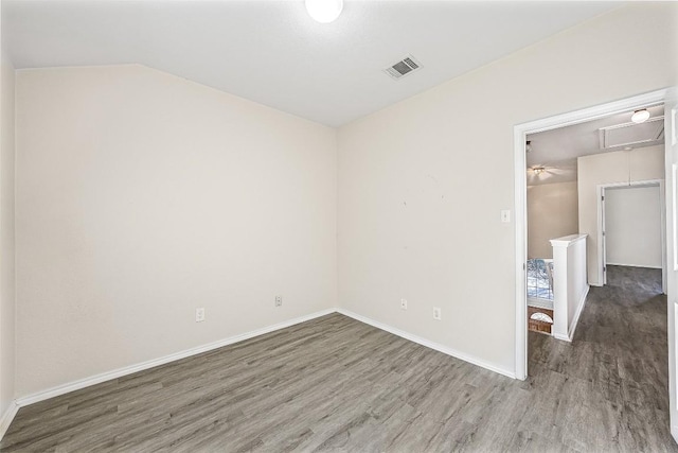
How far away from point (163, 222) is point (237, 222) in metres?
0.68

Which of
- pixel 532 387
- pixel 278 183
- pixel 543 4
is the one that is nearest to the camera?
pixel 543 4

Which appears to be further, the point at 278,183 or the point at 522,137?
the point at 278,183

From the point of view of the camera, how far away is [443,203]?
8.60 feet

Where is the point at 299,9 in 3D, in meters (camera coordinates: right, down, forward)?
(-0.25, -1.39, 1.68)

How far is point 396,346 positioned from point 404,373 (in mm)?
508

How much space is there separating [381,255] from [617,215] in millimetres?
8319

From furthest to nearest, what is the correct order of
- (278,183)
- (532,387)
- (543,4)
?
(278,183) > (532,387) > (543,4)

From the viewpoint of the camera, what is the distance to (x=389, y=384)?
6.81 ft

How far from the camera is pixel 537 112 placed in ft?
6.64

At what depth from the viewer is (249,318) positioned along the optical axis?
9.60ft

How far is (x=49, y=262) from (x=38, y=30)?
155cm

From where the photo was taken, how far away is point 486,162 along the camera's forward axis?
7.57 feet

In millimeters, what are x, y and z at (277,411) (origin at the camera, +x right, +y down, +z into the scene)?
(-423, 1259, 1787)

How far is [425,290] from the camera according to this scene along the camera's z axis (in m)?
2.78

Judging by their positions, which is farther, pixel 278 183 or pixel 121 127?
pixel 278 183

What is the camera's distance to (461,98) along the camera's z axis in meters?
2.46

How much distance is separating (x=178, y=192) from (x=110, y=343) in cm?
136

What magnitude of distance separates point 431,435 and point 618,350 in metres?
2.37

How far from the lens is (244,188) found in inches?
114

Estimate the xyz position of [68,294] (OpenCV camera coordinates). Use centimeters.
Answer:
(-205, 51, 198)

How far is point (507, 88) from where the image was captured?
218cm
